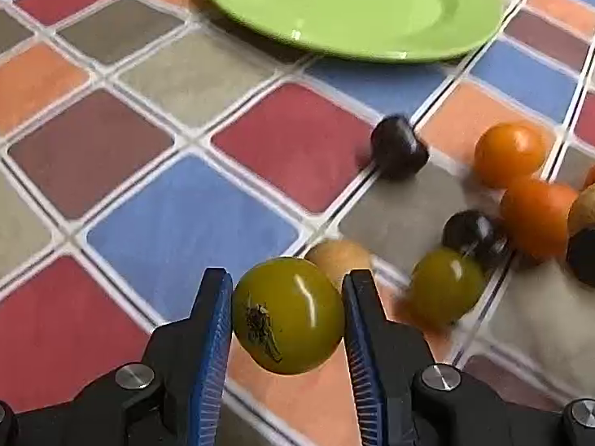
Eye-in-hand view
For my lab report, what is the width of the green tomato at pixel column 287, row 317? Round it.
Answer:
approximately 3 cm
Find the distance between the green tomato at pixel column 287, row 317 and the camera. Round it.
Answer:
approximately 11 cm
From where this photo was taken, how far away is the bench at pixel column 161, row 207? Round it.
Answer:
approximately 21 cm
